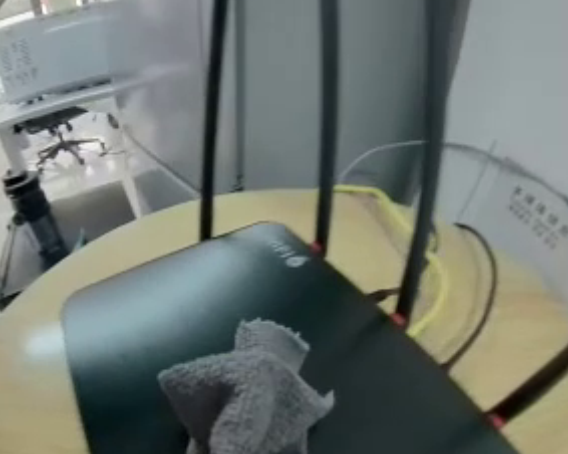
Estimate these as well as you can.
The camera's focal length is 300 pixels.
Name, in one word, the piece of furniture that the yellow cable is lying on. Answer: Table
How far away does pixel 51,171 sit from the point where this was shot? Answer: 232.5 centimeters
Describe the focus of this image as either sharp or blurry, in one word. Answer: Blurry
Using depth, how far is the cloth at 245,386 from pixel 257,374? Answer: 0.6 centimeters
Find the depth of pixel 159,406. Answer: 10.9 centimeters
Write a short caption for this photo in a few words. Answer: Wiping a router on a round table
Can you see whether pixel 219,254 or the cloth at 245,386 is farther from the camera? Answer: Pixel 219,254
